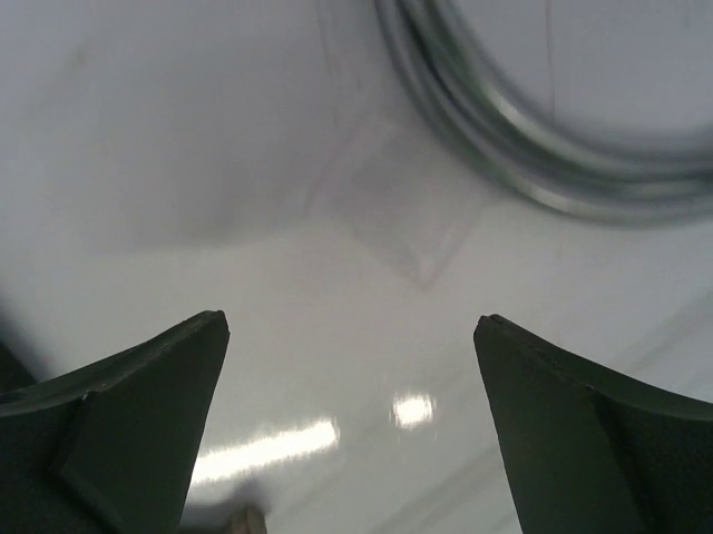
more remote of the spot at (337, 147) and the spot at (548, 412):
The spot at (337, 147)
more remote of the spot at (130, 42) and the spot at (606, 387):
The spot at (130, 42)
the spot at (193, 483) observed depth:
19.7 cm
distance camera to the spot at (630, 230):
19.9 cm
depth to the spot at (578, 89):
18.0 cm
est. distance the spot at (548, 412) to the spot at (337, 147):
12.0 cm
